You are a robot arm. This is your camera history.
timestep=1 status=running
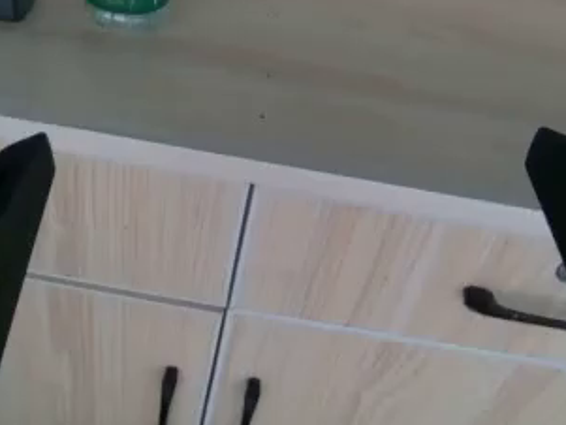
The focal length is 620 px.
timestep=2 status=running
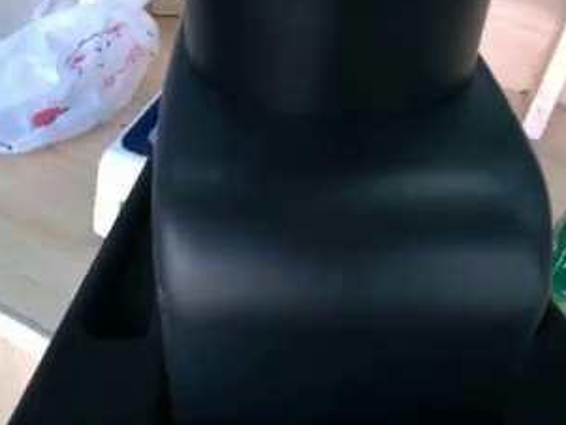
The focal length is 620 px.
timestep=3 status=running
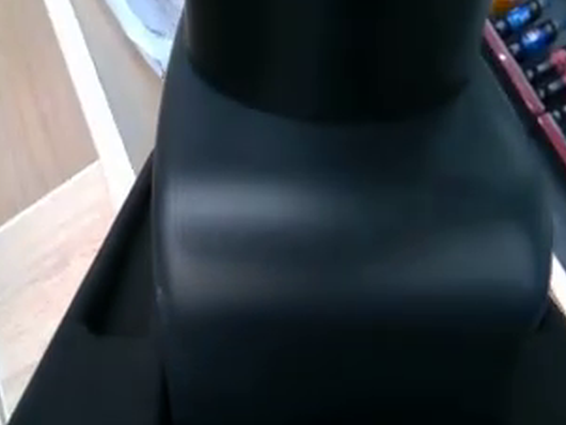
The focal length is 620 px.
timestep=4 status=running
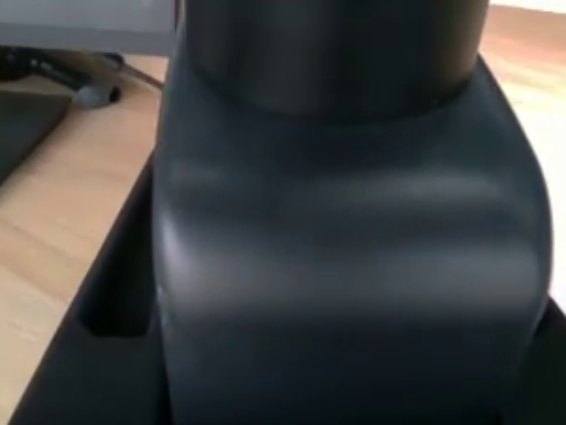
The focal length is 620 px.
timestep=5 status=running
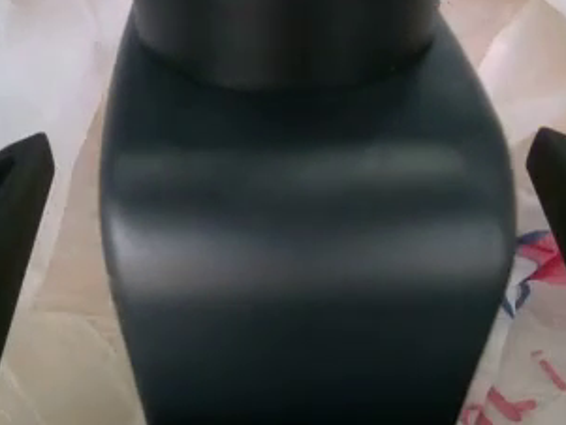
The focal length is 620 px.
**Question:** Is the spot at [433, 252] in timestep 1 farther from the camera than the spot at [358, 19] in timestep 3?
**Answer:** Yes

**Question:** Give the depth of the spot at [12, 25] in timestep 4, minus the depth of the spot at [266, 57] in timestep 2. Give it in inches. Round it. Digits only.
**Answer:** 15

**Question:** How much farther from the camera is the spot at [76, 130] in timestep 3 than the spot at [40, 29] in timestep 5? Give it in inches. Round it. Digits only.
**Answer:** 35

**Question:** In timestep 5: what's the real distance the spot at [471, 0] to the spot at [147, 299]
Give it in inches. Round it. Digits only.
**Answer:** 7

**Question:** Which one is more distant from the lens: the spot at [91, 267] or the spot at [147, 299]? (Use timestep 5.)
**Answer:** spot at [91, 267]

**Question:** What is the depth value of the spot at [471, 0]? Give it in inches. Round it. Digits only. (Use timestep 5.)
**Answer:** 8

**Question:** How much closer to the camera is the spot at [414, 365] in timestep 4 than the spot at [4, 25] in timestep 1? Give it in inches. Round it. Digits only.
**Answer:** 15

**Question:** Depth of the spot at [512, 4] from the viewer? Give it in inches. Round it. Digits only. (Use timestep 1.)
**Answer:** 26

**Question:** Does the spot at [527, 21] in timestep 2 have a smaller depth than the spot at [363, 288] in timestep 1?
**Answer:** No

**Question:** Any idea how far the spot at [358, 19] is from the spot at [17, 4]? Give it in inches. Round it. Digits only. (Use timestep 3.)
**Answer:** 49

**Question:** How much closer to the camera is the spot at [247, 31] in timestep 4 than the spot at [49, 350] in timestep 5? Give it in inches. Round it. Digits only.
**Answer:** 4

